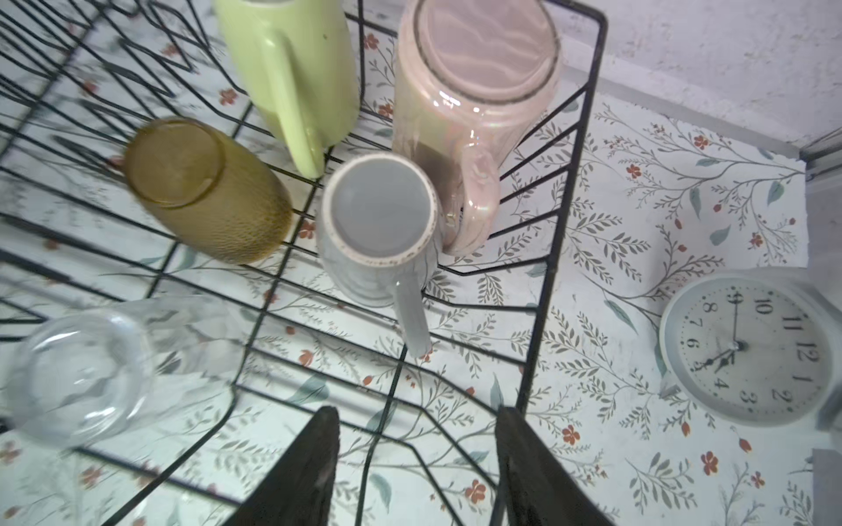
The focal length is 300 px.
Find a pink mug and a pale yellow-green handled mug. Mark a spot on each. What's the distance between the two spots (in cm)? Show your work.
Pink mug: pixel (478, 50), depth: about 13.8 cm
Pale yellow-green handled mug: pixel (287, 39), depth: about 16.0 cm
Offset across the image: about 10.1 cm
Depth offset = 16.0 - 13.8 = 2.2 cm
Distance = sqrt(offset across the image^2 + depth offset^2) = sqrt(10.1^2 + 2.2^2) = 10.3 cm
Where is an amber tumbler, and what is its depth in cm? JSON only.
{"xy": [197, 179], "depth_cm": 15.2}
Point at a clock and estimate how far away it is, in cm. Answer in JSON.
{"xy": [750, 336], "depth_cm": 20.7}
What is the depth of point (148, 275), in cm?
23.7
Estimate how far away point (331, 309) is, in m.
0.247
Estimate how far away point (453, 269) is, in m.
0.265
